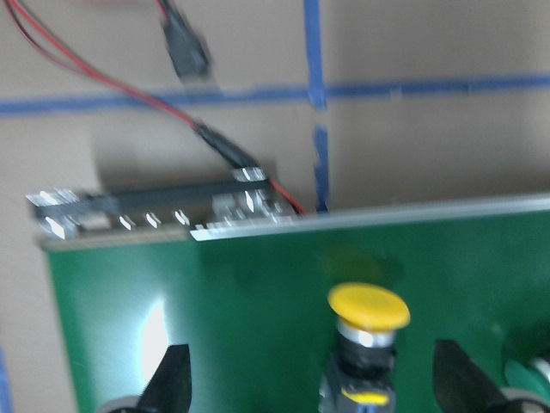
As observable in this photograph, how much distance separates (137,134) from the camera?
26.4 cm

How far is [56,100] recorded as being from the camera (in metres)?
0.257

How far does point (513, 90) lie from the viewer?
0.274 m

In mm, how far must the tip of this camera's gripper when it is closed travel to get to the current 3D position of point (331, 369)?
69

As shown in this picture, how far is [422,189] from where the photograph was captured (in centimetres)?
28.2

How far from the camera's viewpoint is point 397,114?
272 mm

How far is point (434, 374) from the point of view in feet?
0.473

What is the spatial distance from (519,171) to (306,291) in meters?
0.187

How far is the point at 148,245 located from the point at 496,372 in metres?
0.207

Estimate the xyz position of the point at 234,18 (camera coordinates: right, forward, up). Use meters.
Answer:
(-0.028, 0.255, 0.121)

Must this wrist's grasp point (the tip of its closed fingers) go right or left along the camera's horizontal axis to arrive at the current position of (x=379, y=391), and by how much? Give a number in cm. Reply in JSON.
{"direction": "right", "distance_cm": 4.3}

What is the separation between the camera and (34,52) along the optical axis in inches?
9.89

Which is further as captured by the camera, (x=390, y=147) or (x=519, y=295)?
(x=390, y=147)

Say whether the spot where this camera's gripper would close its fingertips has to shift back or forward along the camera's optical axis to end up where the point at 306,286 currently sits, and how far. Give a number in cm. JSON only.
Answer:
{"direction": "forward", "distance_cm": 5.2}

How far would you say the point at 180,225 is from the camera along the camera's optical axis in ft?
0.683

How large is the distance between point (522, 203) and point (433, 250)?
54 millimetres

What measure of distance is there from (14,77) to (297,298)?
22.6cm

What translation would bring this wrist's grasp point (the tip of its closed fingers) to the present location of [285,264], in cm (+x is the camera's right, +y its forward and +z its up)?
(-0.8, 4.9, 2.8)

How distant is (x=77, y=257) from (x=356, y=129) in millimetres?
187

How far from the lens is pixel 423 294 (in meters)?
0.217

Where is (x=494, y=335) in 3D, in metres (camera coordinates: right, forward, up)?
(0.122, 0.224, -0.072)

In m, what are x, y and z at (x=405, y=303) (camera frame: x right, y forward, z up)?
(0.070, 0.217, -0.052)

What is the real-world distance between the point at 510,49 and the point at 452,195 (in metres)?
0.105

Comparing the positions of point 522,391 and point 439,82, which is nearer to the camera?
point 522,391
